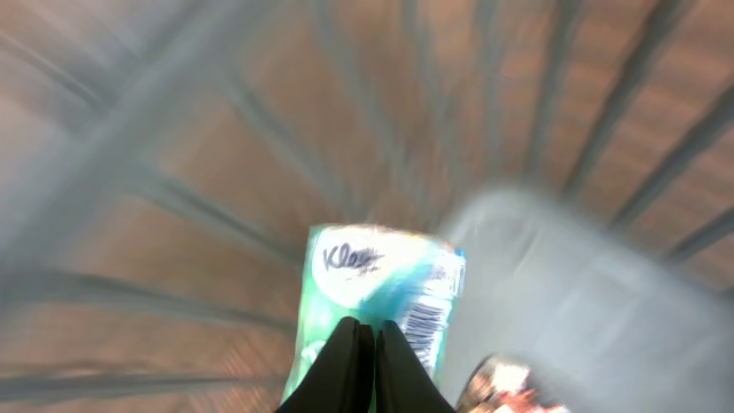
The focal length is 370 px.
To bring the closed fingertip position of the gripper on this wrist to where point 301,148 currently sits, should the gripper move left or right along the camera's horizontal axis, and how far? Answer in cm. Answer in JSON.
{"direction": "left", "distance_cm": 2.8}

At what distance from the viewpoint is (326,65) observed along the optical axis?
145mm

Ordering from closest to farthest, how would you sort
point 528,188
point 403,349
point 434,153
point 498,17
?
1. point 403,349
2. point 498,17
3. point 434,153
4. point 528,188

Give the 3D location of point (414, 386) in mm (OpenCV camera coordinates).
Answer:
(8, 30, 62)

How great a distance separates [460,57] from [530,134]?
0.269ft

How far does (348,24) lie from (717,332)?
1.016 ft

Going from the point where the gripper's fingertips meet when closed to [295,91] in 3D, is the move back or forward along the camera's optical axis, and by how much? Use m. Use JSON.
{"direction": "forward", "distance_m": 0.049}

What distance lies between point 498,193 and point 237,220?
21.4 centimetres

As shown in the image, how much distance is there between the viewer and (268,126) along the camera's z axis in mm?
145

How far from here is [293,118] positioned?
151 mm

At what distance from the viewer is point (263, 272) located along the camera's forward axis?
0.578 feet

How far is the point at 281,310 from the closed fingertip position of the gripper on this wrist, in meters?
0.11

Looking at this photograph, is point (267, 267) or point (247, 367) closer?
point (267, 267)

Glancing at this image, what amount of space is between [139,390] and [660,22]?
0.821ft

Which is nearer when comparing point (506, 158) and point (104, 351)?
point (104, 351)

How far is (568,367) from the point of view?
0.848ft

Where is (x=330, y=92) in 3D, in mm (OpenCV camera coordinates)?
(-16, -48, 154)

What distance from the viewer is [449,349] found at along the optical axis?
11.21 inches

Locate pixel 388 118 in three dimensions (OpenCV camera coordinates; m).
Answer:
(0.010, -0.044, 0.184)

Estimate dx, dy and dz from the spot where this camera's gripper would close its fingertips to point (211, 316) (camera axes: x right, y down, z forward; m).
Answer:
(-0.070, 0.015, 0.072)

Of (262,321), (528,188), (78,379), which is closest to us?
(78,379)

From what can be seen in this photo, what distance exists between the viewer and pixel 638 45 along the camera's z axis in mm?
147

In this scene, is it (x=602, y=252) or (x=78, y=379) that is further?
(x=602, y=252)

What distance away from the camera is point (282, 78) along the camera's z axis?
13.9 cm

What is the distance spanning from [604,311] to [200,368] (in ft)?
0.87

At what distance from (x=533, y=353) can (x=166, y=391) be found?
0.23 metres

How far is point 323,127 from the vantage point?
0.533ft
